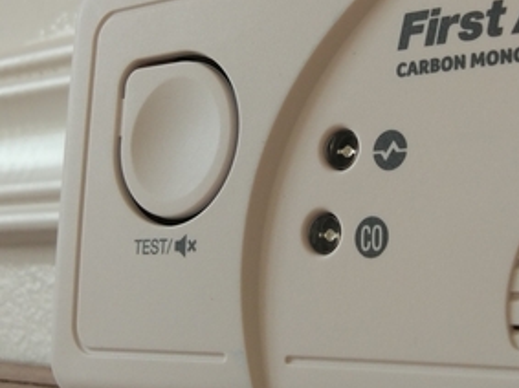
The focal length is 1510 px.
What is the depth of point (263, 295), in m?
0.214
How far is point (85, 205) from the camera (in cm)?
23.7
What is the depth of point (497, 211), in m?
0.195
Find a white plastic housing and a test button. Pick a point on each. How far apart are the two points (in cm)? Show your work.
White plastic housing: pixel (472, 172), depth ≈ 19.8 cm
Test button: pixel (176, 136), depth ≈ 23.0 cm
Gap across the image ≈ 4.5 cm
Depth gap = 23.0 - 19.8 = 3.2 cm
Straight-line distance = √(gap across the image² + depth gap²) = √(4.5² + 3.2²) = 5.5 cm
